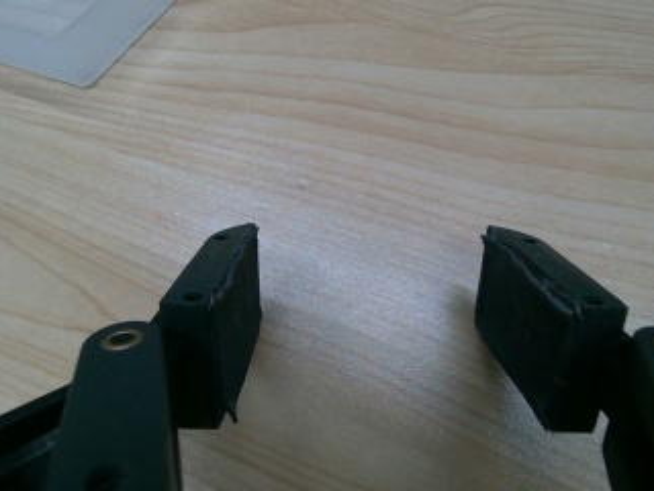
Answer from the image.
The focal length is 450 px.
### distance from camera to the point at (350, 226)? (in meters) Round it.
0.12 meters.

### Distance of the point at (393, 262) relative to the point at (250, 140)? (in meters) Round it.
They're about 0.06 meters apart.

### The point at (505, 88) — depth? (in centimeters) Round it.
Somewhere near 15 centimeters.

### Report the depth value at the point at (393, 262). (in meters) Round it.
0.12 meters or so.

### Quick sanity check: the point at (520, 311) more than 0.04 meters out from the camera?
yes

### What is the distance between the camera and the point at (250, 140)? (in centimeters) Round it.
Around 14 centimeters.

